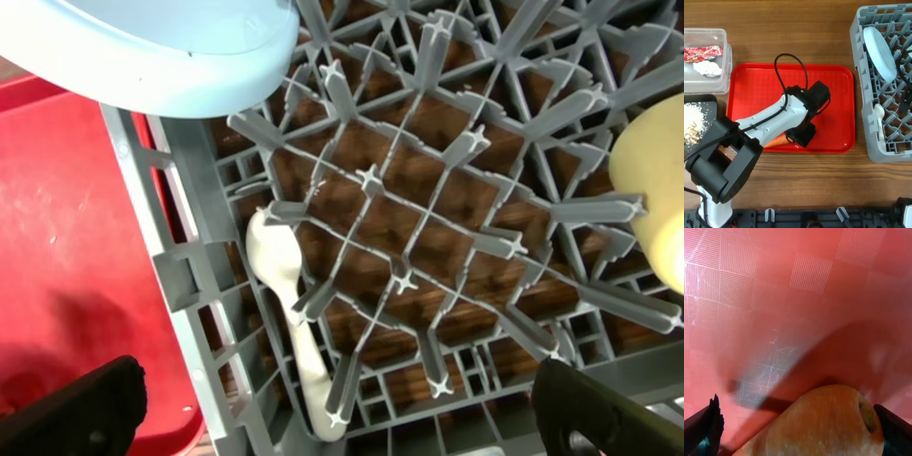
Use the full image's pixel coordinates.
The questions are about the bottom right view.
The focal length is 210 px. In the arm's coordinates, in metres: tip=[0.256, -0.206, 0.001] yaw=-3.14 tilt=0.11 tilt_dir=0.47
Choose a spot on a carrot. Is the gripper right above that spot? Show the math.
Carrot: at (814, 424)
Going straight down, the gripper lands at: (796, 400)
Gap right in the picture ~ 0.009 m
Gap up in the picture ~ 0.014 m (as if seen from straight overhead; perspective puts the point's pixel below the landing spot)
Picture right, in the arm's axes = (cos(yaw), sin(yaw)) = (cos(-3.14), sin(-3.14)) = (-1.000, -0.002)
Picture up, in the arm's axes = (-sin(yaw), cos(yaw)) = (0.002, -1.000)
Move = gap right * picture right + gap up * picture up = 0.009 * (-1.000, -0.002) + 0.014 * (0.002, -1.000) = (-0.009, -0.014) m
Goal = tip + move = (0.256, -0.206) + (-0.009, -0.014) = (0.247, -0.220) m
Distance to move = sqrt((-0.009)**2 + (-0.014)**2) = 0.017 m
Lined up (within 0.02 m)? 0.017 < 0.02, so yes
